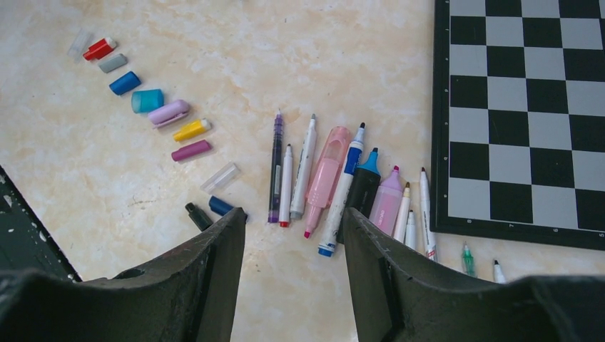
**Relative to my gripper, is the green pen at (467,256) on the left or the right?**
Right.

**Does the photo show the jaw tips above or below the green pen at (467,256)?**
Above.

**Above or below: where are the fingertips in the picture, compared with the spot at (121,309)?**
Above.

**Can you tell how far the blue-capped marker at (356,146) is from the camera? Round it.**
12 in.

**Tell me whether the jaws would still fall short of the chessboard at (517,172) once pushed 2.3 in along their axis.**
Yes.

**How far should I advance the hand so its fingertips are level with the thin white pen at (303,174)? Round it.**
5 in.

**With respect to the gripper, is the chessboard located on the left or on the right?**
Right.

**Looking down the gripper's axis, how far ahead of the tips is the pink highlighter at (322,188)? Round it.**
4 in.

